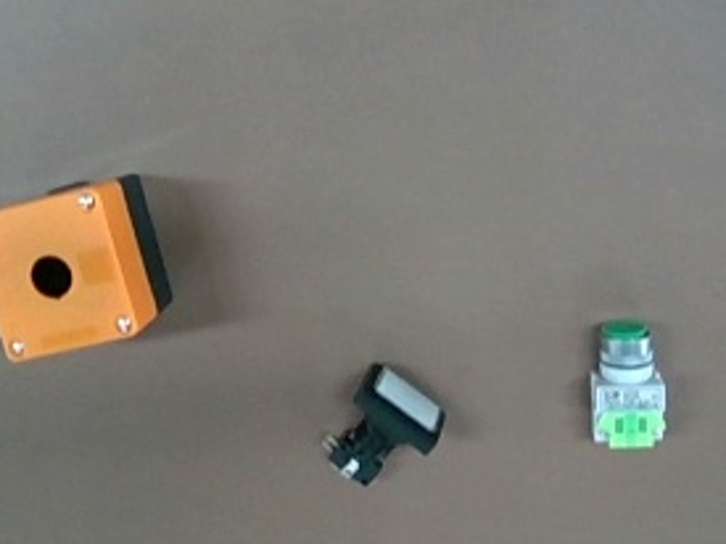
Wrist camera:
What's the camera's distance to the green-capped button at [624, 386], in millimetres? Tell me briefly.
It's roughly 538 mm from the lens.

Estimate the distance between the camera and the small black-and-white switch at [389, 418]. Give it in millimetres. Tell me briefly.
Around 550 mm.

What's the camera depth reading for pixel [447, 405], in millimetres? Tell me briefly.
I'd estimate 579 mm.

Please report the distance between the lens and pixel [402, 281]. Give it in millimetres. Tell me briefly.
It's roughly 565 mm from the lens.

